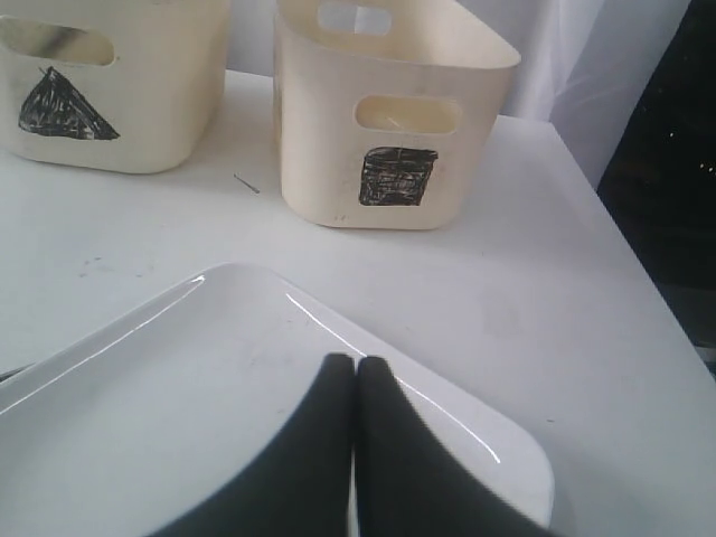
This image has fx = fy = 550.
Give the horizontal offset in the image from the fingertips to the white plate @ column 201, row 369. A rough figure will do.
Left: 8 cm.
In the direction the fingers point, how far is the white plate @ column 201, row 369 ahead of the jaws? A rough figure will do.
16 cm.
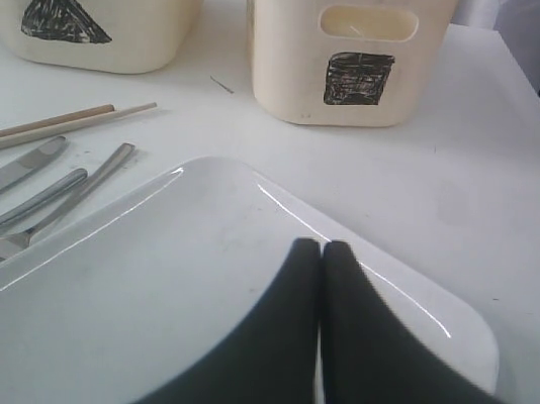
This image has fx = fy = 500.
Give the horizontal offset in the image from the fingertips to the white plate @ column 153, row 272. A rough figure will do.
Left: 9 cm.
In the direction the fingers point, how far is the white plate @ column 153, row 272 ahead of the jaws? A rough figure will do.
14 cm.
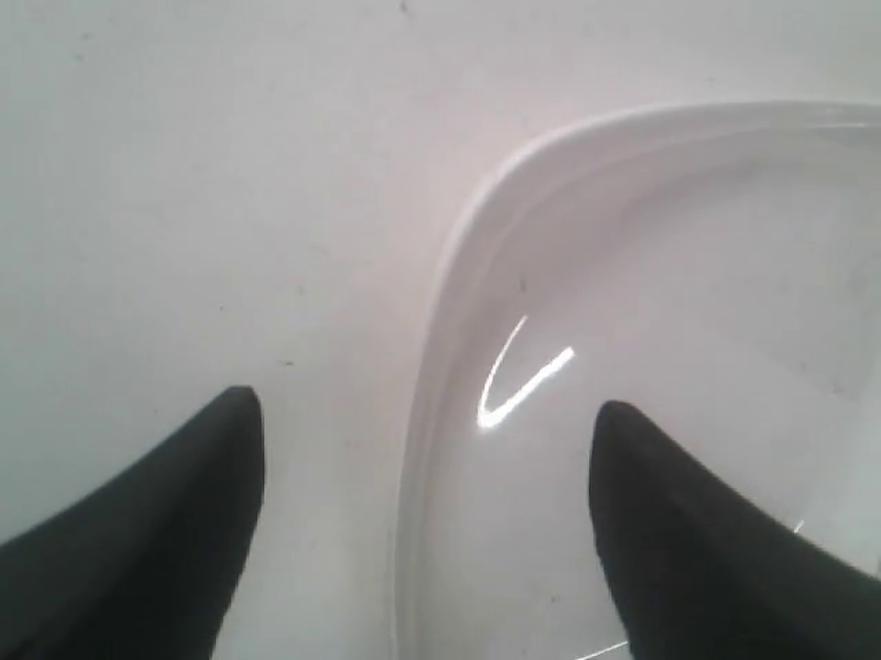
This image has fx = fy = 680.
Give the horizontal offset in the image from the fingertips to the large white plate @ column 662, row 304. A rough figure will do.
Right: 7 cm.
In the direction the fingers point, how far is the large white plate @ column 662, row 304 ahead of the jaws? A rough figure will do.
10 cm.
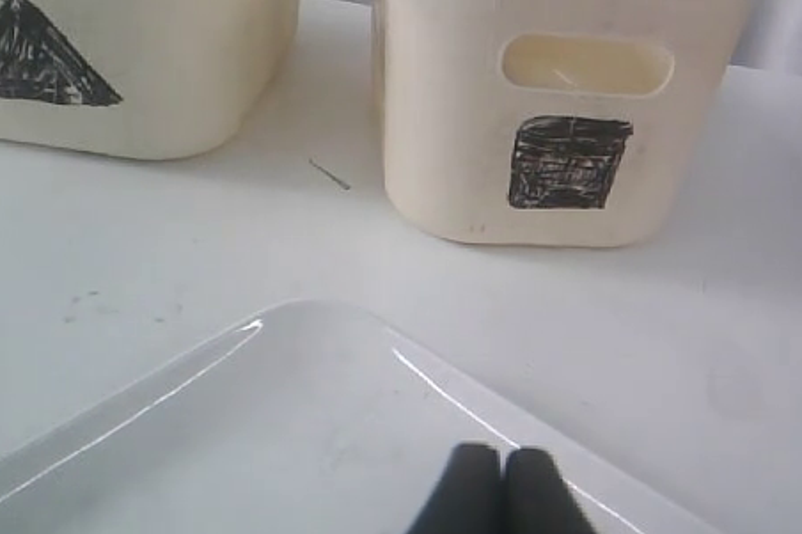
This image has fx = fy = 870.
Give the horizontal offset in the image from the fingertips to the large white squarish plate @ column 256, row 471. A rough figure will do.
Left: 8 cm.
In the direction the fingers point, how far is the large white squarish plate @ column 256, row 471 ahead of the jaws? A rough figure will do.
16 cm.
